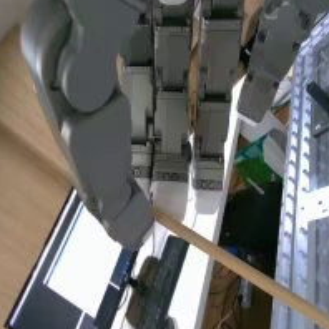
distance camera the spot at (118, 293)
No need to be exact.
86 centimetres
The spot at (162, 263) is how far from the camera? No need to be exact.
83 centimetres
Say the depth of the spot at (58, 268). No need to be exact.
84 centimetres
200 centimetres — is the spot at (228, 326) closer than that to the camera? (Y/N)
Y
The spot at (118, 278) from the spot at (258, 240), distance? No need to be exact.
56 centimetres
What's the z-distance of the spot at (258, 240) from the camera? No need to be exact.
91 centimetres
